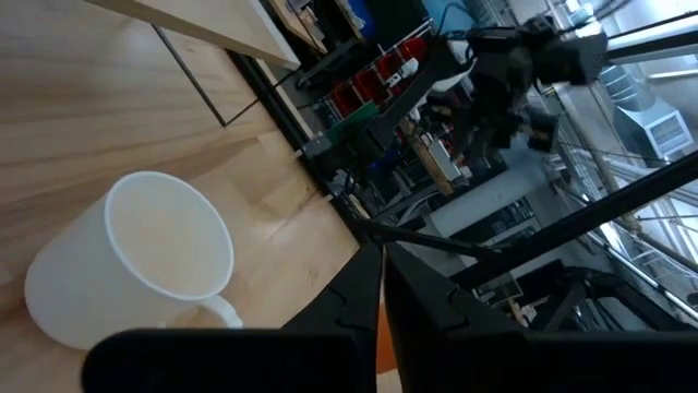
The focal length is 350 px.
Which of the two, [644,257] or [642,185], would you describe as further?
[644,257]

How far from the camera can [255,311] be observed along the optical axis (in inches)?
14.63

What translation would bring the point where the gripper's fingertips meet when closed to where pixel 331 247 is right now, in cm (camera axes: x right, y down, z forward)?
(-4.6, 6.4, 51.1)

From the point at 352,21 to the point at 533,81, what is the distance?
3541 mm

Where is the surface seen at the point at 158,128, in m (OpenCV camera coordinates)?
(-0.215, -0.080, 0.391)

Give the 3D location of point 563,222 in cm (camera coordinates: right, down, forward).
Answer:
(40.7, 4.3, 67.4)

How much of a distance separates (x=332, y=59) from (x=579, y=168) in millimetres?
2938

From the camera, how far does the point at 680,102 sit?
2895mm

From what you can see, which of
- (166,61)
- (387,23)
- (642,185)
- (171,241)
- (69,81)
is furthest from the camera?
(387,23)

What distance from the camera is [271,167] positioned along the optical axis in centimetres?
58.6

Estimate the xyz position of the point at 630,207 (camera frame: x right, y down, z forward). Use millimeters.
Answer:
(500, 14, 625)

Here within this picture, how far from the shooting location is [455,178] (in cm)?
245.1

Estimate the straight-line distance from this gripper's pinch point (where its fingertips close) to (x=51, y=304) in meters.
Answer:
0.20

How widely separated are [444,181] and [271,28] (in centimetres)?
212.3

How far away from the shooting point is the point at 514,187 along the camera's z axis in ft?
13.56

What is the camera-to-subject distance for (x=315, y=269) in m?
0.53

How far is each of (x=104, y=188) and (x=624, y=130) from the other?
13.844 ft

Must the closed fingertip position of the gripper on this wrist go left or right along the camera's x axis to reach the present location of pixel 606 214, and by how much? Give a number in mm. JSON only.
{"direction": "right", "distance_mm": 457}

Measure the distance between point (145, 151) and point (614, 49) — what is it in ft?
9.48

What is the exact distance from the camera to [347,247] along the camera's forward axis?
2.253ft

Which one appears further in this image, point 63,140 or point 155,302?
point 63,140

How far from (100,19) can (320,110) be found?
3.38 m

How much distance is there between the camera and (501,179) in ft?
13.59

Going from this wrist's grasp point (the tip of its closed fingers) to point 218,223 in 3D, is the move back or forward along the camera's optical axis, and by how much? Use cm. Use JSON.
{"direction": "forward", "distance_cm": 13.8}

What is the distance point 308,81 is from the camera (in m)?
3.67

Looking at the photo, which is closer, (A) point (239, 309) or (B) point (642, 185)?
(A) point (239, 309)

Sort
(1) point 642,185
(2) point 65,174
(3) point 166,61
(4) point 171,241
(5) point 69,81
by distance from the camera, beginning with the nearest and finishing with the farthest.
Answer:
(4) point 171,241, (2) point 65,174, (5) point 69,81, (3) point 166,61, (1) point 642,185
